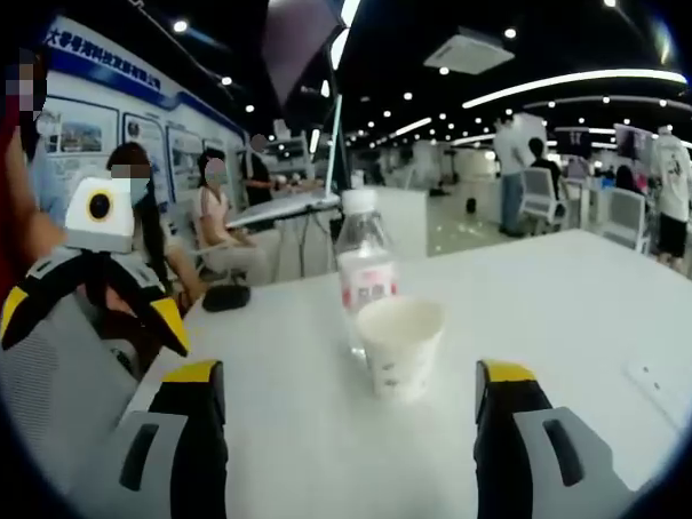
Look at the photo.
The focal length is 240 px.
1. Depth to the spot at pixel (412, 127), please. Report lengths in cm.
425
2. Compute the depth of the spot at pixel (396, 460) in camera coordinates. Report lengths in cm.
13
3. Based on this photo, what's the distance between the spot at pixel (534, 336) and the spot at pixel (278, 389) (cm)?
30
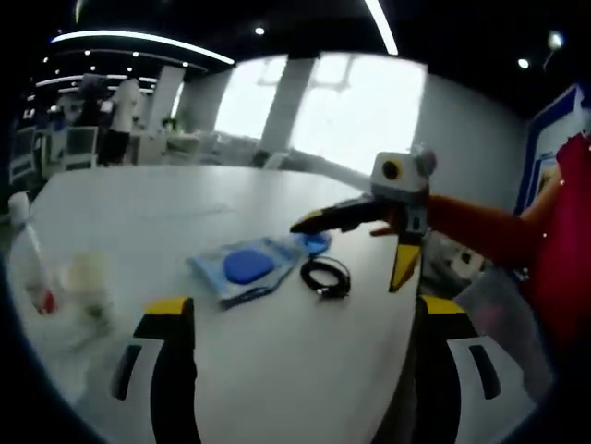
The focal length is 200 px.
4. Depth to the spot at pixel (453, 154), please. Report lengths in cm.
171
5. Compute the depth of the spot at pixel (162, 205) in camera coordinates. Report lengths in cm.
44
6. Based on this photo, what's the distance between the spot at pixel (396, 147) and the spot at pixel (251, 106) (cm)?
276
